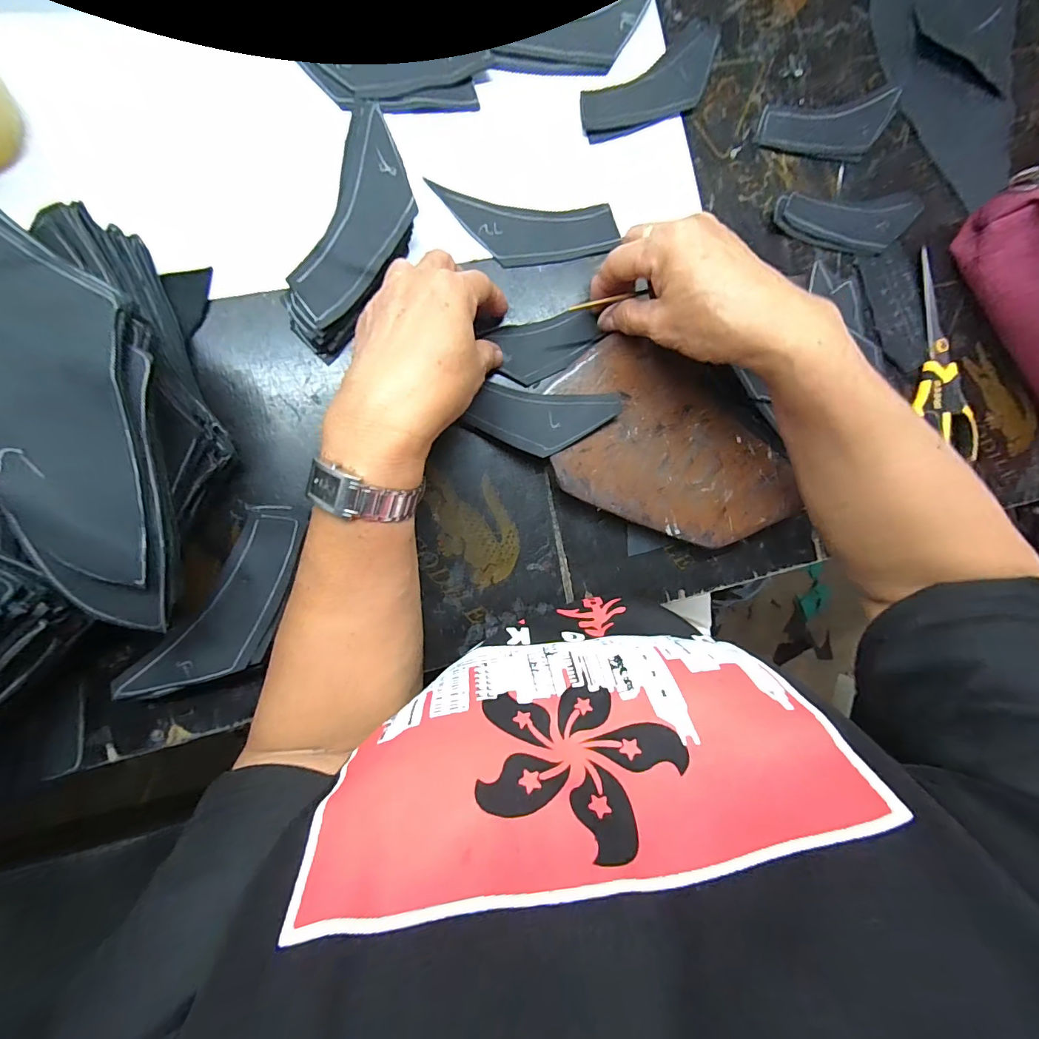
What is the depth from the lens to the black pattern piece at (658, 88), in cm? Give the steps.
Edge pixels: (582, 128), (719, 40)
Physical span across the line of sight ≈ 12.3 cm
Apparent span = sqrt((719 - 582)^2 + (128 - 40)^2) = 163 px
Focal length ≈ 440 px
Depth = focal length * physical span / apparent span = 440 * 12.3 / 163 = 33.2 cm
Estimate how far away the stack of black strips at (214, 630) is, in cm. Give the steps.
Edge pixels: (301, 509), (148, 699)
Physical span across the line of sight ≈ 15.3 cm
Apparent span = sqrt((301 - 148)^2 + (699 - 509)^2) = 244 px
Depth = focal length * physical span / apparent span = 440 * 15.3 / 244 = 27.6 cm
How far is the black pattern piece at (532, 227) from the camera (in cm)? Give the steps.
Edge pixels: (434, 194), (614, 219)
Physical span across the line of sight ≈ 13.2 cm
Apparent span = sqrt((614 - 434)^2 + (219 - 194)^2) = 182 px
Depth = focal length * physical span / apparent span = 440 * 13.2 / 182 = 31.9 cm
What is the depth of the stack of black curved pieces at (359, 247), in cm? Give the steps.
Edge pixels: (394, 142), (313, 352)
Physical span across the line of sight ≈ 14.4 cm
Apparent span = sqrt((394 - 313)^2 + (352 - 142)^2) = 225 px
Depth = focal length * physical span / apparent span = 440 * 14.4 / 225 = 28.2 cm
